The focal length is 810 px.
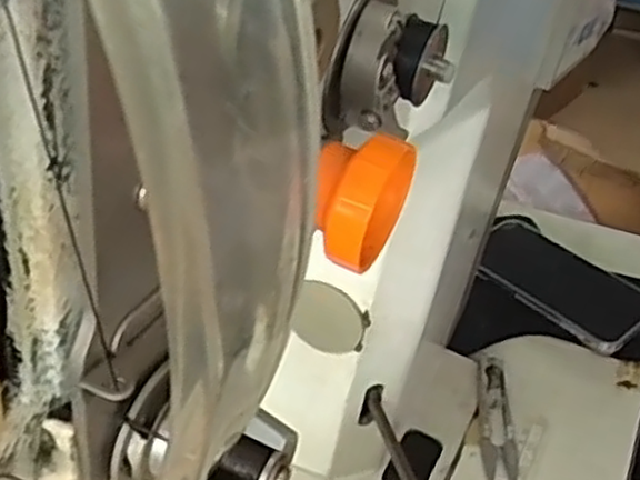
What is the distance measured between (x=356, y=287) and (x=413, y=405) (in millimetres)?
186

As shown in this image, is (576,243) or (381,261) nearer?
(381,261)

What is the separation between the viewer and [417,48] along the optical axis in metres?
0.198

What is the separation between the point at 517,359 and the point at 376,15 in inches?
18.38

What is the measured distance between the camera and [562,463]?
0.532m

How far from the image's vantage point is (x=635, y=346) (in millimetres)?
617

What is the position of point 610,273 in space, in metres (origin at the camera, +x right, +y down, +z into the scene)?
(0.253, 0.029, 0.684)

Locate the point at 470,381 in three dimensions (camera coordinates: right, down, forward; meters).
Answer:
(0.113, 0.106, 0.597)

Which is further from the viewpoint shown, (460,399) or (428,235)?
(460,399)

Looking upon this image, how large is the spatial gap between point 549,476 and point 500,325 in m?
0.144

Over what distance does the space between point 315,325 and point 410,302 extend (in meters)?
0.053

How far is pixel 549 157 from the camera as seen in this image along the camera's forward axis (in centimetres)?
130.5

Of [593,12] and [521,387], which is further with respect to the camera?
[521,387]

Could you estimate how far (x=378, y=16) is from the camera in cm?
19.1

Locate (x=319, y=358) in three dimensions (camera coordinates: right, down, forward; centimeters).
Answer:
(0.0, 6.6, 45.2)

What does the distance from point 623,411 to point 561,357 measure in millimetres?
67

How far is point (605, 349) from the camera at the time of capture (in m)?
0.613

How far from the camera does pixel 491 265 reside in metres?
0.677

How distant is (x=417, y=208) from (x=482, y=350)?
0.264m

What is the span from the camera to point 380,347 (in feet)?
1.457

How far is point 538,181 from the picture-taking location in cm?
131.9

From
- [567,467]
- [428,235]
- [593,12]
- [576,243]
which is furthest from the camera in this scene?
[576,243]

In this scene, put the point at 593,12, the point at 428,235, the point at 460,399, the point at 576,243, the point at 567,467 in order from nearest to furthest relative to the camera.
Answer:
the point at 428,235, the point at 593,12, the point at 567,467, the point at 460,399, the point at 576,243
